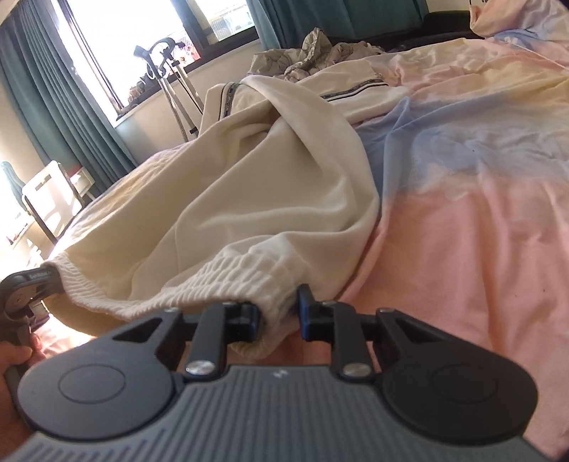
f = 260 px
Query: For this image, is the camera closer to the surface at [77, 126] or not, when compared with the surface at [393, 119]? Return a boolean.
Result: false
Query: What's the as-the-crow-flies distance from the surface at [77, 126] to the surface at [495, 237], in cm?
Result: roughly 217.3 cm
Query: Camera-to-surface at [402, 147] range, in cm?
Result: roughly 29.4 cm
Query: depth from camera for the surface at [190, 111]
I need it in cm.
Result: roughly 151.5 cm
Query: How far back from the lens is the surface at [483, 123], in cm?
Result: roughly 27.1 cm
